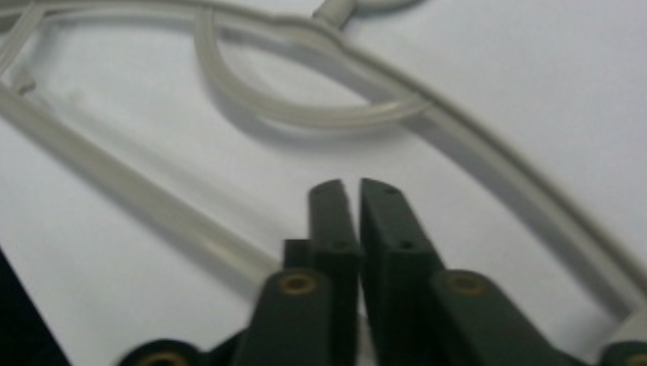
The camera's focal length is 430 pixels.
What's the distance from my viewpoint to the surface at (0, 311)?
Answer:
approx. 26.8 centimeters
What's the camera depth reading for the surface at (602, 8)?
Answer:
approx. 18.3 centimeters
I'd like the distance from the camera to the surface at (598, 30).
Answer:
approx. 18.0 centimeters
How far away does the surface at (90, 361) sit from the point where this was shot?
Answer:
approx. 16.9 centimeters
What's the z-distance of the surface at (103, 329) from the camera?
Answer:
approx. 17.3 centimeters
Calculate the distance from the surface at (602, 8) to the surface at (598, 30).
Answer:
approx. 1.1 centimeters
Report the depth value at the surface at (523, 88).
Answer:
approx. 17.7 centimeters
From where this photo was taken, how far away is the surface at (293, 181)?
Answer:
approx. 18.1 centimeters
